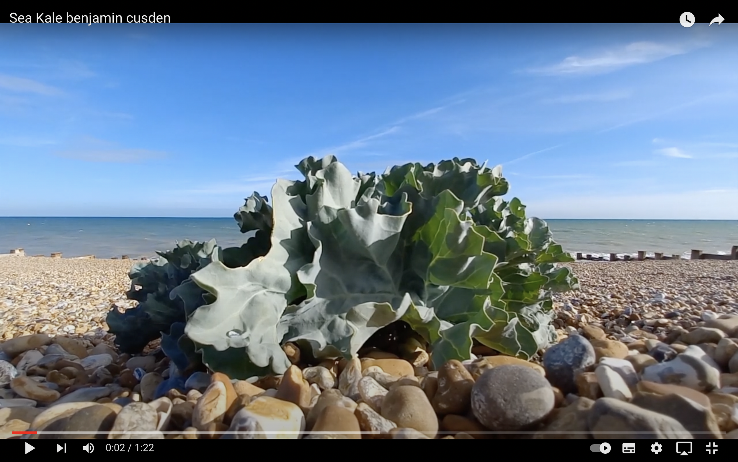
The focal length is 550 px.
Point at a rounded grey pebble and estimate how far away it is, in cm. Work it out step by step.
Position in the image: (511, 398)
Edges: (471, 401), (553, 394)
Apparent size = sqrt((553 - 471)**2 + (401 - 394)**2) = 82 px
Real size ~ 6.1 cm
Depth = focal length * real size / apparent size = 550 * 6.1 / 82 = 40.9 cm
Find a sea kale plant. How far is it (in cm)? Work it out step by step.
Position in the image: (359, 270)
Edges: (111, 315), (558, 245)
Apparent size = sqrt((558 - 111)**2 + (315 - 245)**2) = 452 px
Real size ~ 43.9 cm
Depth = focal length * real size / apparent size = 550 * 43.9 / 452 = 53.4 cm
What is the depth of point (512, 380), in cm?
41.3
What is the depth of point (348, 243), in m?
0.516
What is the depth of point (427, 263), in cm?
54.6
